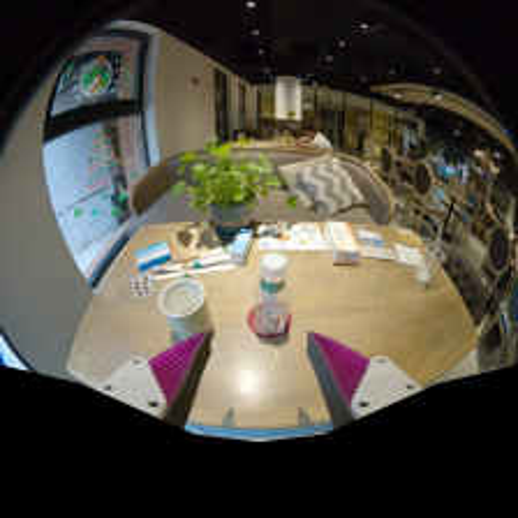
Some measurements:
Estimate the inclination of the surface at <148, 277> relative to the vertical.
90°
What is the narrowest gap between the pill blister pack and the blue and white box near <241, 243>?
0.220 m
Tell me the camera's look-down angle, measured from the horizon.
40°
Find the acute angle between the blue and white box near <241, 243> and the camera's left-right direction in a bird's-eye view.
80°
